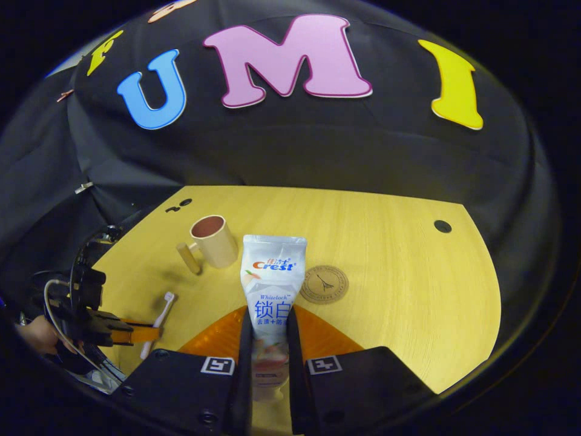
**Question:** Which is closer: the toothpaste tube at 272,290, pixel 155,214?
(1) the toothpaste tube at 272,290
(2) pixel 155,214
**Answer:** (1) the toothpaste tube at 272,290

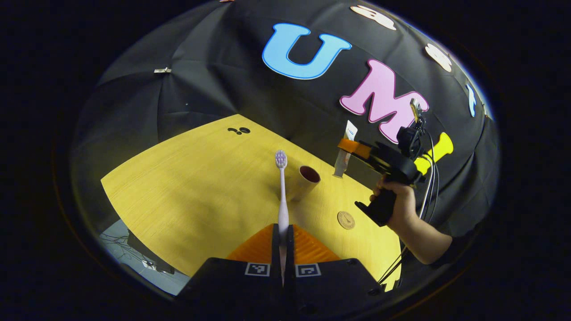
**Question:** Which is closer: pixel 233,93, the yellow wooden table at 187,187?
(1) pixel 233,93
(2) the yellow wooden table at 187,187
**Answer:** (2) the yellow wooden table at 187,187

